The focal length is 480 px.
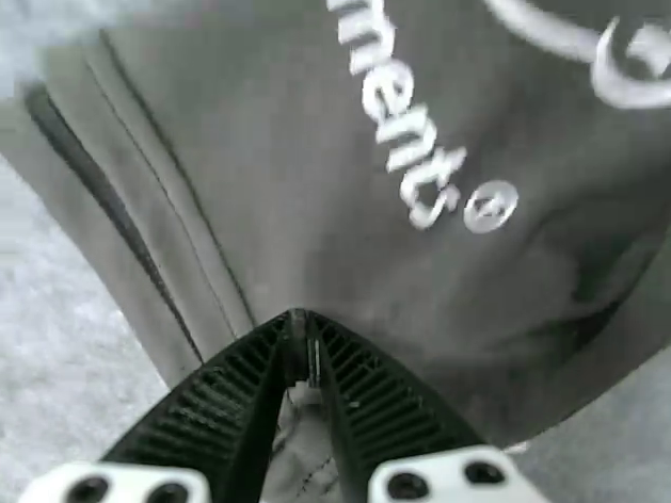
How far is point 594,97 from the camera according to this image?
0.129 meters

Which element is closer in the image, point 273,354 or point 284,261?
point 273,354

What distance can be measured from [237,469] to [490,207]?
9.2 cm

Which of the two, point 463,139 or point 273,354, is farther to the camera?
point 463,139

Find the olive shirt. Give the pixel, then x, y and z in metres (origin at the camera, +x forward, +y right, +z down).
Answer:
[446, 122], at (0.129, 0.029, -0.034)

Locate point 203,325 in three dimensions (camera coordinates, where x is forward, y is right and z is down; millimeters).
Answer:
(140, -38, 21)

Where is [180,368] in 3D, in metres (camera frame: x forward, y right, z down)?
(0.142, -0.045, 0.034)

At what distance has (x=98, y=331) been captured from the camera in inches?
5.74

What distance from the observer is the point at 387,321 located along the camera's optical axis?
0.139 metres

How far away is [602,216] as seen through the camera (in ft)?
0.441

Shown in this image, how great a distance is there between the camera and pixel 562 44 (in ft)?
0.415

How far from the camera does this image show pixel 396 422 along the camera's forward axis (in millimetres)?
87

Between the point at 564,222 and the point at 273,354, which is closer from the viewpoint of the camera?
the point at 273,354

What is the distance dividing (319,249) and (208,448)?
0.065 metres

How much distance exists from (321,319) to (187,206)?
0.163 feet

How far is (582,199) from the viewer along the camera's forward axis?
132 mm

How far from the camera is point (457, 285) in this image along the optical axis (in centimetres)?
13.7

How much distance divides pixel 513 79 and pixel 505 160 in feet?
0.068
